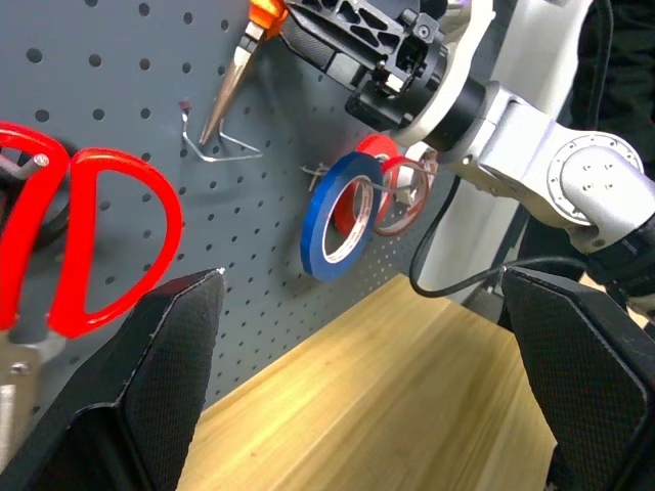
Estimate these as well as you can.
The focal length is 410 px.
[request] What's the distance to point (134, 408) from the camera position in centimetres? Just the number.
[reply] 6.1
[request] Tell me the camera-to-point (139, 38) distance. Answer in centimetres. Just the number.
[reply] 20.4
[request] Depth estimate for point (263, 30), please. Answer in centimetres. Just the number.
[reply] 22.1
